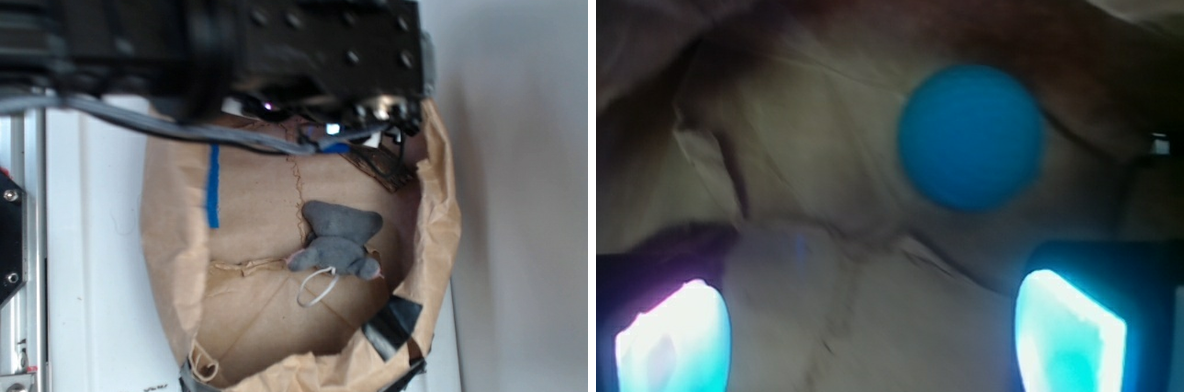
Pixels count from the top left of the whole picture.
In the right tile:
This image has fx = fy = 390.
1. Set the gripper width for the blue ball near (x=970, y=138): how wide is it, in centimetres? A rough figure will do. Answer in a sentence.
The span of the blue ball near (x=970, y=138) from edge to edge is 4 centimetres.
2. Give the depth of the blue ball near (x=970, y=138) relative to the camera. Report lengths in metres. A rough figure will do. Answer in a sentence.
The range from the camera to the blue ball near (x=970, y=138) is 0.10 metres.
